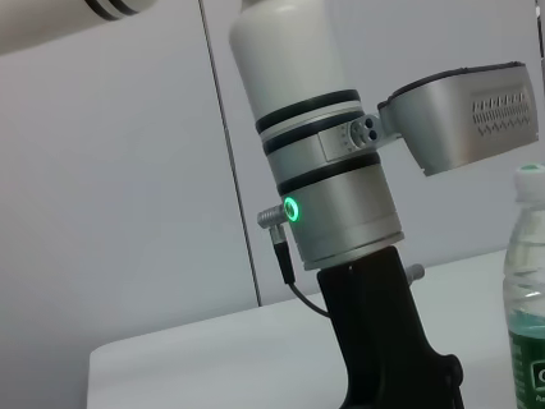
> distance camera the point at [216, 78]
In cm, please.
87.1 centimeters.
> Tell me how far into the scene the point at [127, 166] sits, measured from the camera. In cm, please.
86.6 centimeters.
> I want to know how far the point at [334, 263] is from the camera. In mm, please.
397 millimeters.
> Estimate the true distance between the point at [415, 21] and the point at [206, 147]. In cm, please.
28.4 centimeters.
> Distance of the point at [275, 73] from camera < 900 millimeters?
Yes.
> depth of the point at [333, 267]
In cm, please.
39.8 centimeters.
